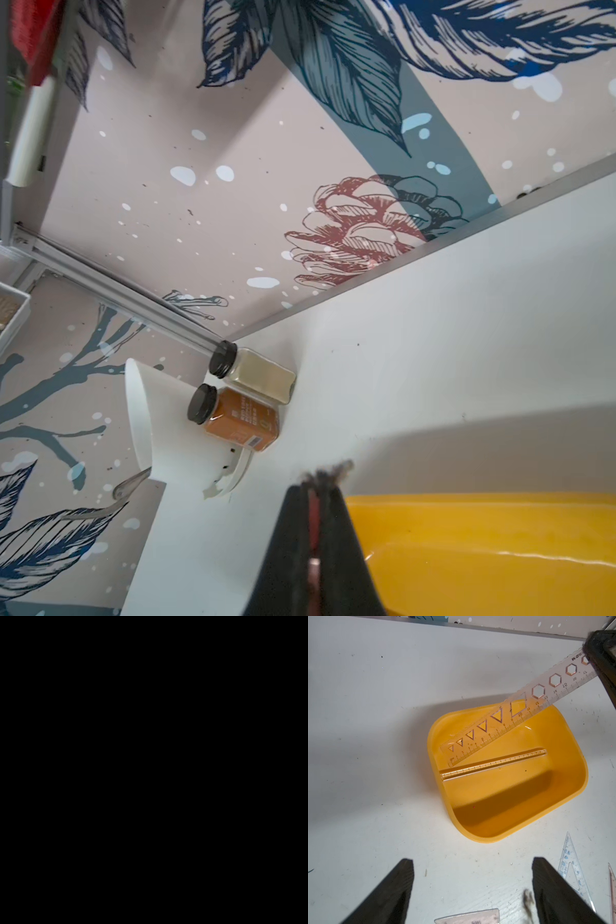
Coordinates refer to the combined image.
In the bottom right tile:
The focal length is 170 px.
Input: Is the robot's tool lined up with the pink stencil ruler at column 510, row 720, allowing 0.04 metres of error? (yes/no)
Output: no
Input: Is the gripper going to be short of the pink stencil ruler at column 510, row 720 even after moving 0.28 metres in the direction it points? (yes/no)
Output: no
